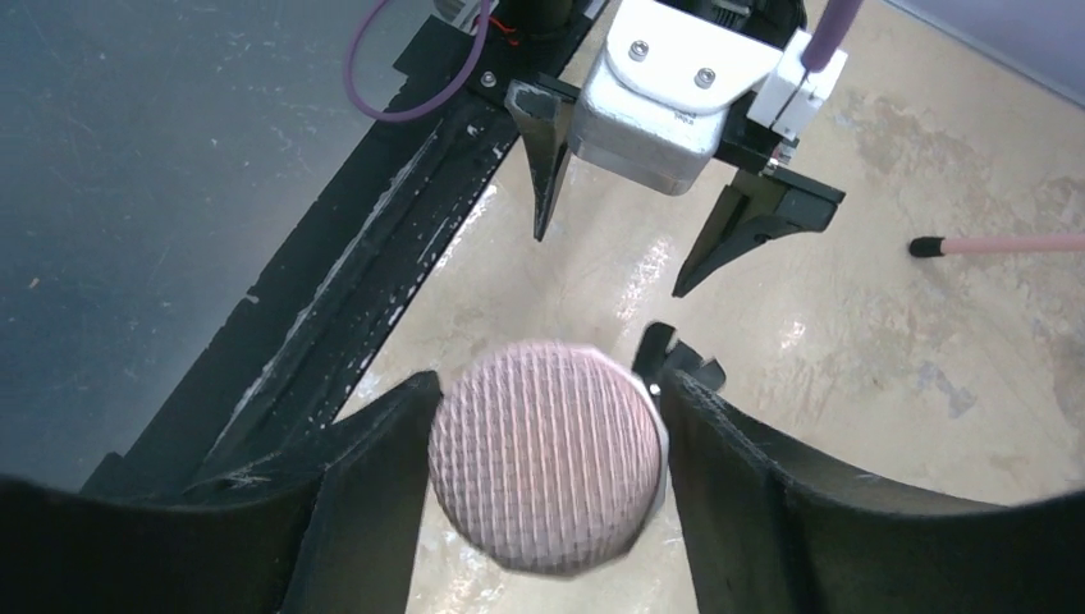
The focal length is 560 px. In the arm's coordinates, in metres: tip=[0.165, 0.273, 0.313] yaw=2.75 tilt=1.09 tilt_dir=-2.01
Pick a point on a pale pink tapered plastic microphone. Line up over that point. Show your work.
Pale pink tapered plastic microphone: pixel (548, 438)
Spot straight below the gripper: (545, 412)
Gap right in the picture ≈ -0.002 m
Gap up in the picture ≈ -0.007 m
Picture right, in the arm's axes = (cos(yaw), sin(yaw)) = (cos(2.75), sin(2.75)) = (-0.924, 0.382)
Picture up, in the arm's axes = (-sin(yaw), cos(yaw)) = (-0.382, -0.924)
Move = gap right * picture right + gap up * picture up = -0.002 * (-0.924, 0.382) + (-0.007) * (-0.382, -0.924) = (0.005, 0.006) m
Goal = tip + move = (0.165, 0.273) + (0.005, 0.006) = (0.170, 0.279) m
Distance to move = sqrt(0.005^2 + 0.006^2) = 0.008 m
Lined up before moving (within 0.02 m)? 0.008 < 0.02, so yes
